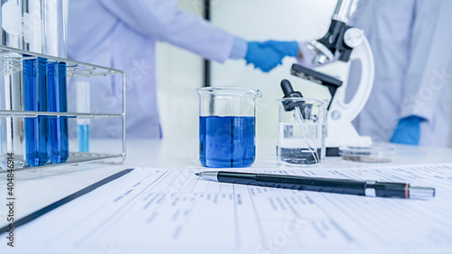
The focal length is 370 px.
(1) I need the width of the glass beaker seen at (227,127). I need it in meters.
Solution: 0.046 meters
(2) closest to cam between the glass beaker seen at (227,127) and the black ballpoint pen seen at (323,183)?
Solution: the black ballpoint pen
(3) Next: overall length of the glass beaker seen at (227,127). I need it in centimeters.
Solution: 6.7 centimeters
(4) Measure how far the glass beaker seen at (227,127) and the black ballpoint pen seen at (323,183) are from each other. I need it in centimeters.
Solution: 10.7 centimeters
